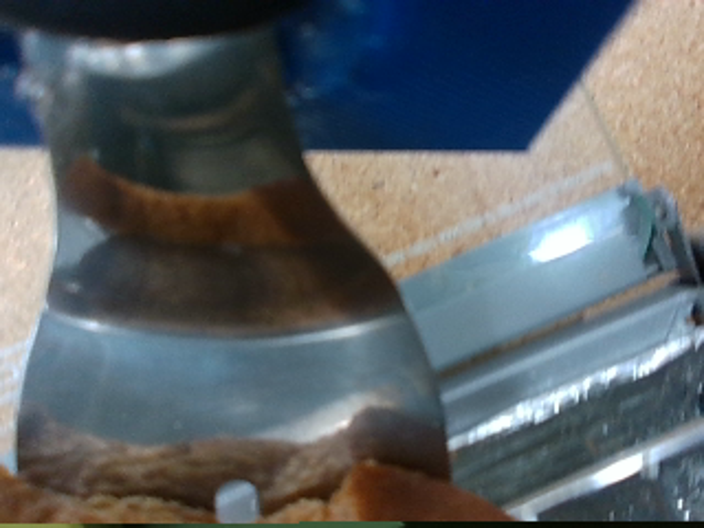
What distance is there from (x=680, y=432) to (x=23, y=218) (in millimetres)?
204

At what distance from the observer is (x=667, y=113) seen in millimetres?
230

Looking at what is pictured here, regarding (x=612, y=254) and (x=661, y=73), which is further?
(x=661, y=73)

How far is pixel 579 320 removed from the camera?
15.3 cm

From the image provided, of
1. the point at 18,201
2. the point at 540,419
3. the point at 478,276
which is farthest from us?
the point at 18,201

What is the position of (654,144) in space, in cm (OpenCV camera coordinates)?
(9.9, -4.0, 23.0)

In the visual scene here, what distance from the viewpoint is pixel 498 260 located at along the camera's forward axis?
159 millimetres

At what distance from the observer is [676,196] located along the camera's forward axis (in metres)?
0.231

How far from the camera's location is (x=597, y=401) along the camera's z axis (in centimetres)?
14.0

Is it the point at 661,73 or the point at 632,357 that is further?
the point at 661,73

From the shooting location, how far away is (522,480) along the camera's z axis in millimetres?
151

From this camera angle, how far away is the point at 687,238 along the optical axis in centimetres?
15.2

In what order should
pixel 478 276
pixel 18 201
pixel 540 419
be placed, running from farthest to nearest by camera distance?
1. pixel 18 201
2. pixel 478 276
3. pixel 540 419

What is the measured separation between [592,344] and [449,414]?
0.034 m

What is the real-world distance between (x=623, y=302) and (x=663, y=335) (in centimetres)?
1.3

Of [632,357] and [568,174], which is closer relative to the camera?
[632,357]

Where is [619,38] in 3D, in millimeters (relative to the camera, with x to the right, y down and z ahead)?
(87, -75, 229)

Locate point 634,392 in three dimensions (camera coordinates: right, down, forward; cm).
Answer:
(5.7, 2.8, 14.3)

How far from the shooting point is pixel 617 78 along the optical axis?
0.230 metres

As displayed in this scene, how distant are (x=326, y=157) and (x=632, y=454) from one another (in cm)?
15.2

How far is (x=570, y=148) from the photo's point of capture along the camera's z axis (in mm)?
229

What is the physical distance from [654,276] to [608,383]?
33 mm

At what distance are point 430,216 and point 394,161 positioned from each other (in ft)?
0.072
